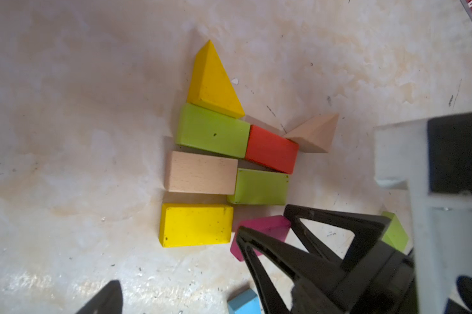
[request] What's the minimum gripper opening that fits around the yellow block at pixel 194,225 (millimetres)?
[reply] 31 mm
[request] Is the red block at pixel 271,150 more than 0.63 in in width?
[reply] yep
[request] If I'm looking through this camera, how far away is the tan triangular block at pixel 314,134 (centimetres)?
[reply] 20.3 cm
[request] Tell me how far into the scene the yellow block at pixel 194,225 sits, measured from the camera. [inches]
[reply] 6.9 in
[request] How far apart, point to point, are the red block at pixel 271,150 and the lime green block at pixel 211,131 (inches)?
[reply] 2.5 in
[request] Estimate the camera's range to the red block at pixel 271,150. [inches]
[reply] 7.9 in
